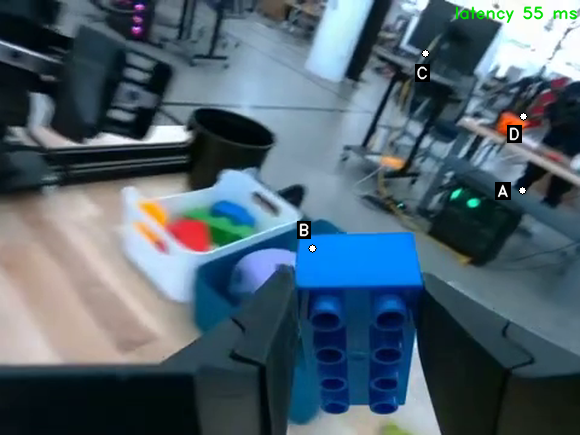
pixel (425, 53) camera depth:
3.0 metres
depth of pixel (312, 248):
0.1 metres
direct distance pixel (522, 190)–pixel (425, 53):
1.3 metres
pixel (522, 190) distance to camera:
2.8 metres
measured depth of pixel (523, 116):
3.0 metres
